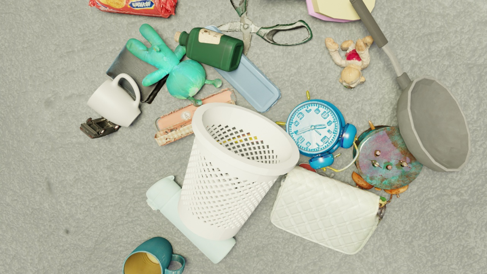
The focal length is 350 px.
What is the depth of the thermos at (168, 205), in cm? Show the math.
Edges: (153, 183), (224, 257)
Real size across the line of sight ≈ 21.3 cm
Size in pixels = √((224 - 153)² + (257 - 183)²) = 103 px
Distance = focal length × real size / size in pixels = 350 × 21.3 / 103 = 72.4 cm
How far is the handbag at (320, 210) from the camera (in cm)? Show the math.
Edges: (277, 194), (375, 229)
Real size across the line of sight ≈ 20.3 cm
Size in pixels = √((375 - 277)² + (229 - 194)²) = 104 px
Distance = focal length × real size / size in pixels = 350 × 20.3 / 104 = 68.3 cm
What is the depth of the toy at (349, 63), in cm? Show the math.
Edges: (349, 40), (349, 88)
Real size across the line of sight ≈ 9.3 cm
Size in pixels = 88 - 40 = 48 px
Distance = focal length × real size / size in pixels = 350 × 9.3 / 48 = 67.8 cm
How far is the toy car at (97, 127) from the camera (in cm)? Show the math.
Edges: (79, 127), (120, 126)
Real size across the line of sight ≈ 8.4 cm
Size in pixels = √((120 - 79)² + (127 - 126)²) = 41 px
Distance = focal length × real size / size in pixels = 350 × 8.4 / 41 = 71.7 cm
